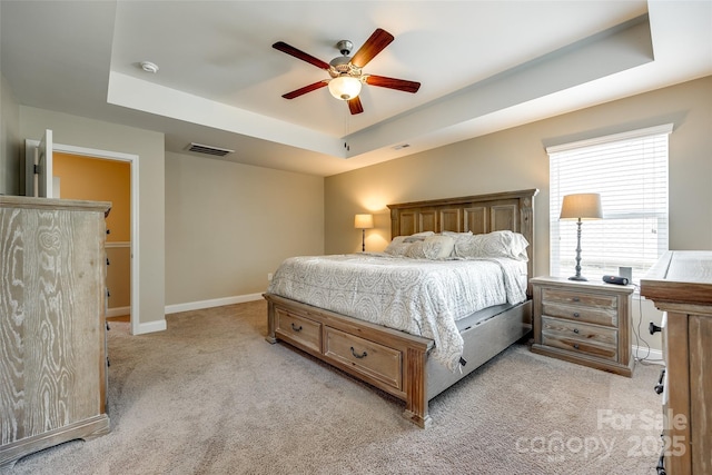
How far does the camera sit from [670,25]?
1.90 metres

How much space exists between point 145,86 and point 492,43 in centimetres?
333

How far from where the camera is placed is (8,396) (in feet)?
4.94

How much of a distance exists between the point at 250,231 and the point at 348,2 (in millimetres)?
4020

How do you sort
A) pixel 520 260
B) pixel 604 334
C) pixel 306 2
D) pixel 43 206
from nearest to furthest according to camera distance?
pixel 43 206
pixel 306 2
pixel 604 334
pixel 520 260

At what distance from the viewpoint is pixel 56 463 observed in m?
1.53

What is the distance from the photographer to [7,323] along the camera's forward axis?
1.52 meters

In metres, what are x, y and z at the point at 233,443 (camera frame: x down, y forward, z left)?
(1.14, 1.68, 0.68)

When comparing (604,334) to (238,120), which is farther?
(238,120)

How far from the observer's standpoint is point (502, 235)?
3289 millimetres

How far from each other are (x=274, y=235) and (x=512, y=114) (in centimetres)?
421

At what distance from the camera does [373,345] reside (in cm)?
214

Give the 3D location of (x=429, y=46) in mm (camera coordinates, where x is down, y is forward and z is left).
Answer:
(-1611, 2555, -623)

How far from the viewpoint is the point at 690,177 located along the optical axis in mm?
2537

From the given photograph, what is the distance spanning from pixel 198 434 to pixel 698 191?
13.4ft

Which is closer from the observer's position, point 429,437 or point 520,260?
point 429,437

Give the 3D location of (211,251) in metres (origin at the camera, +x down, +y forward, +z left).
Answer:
(0.23, 4.92, 2.33)

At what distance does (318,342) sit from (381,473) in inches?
49.5

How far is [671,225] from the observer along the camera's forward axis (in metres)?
2.62

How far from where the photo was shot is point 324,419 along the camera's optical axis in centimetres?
188

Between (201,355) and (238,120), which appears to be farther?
(238,120)

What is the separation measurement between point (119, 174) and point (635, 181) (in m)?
6.41

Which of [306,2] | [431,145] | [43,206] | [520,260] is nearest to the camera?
[43,206]
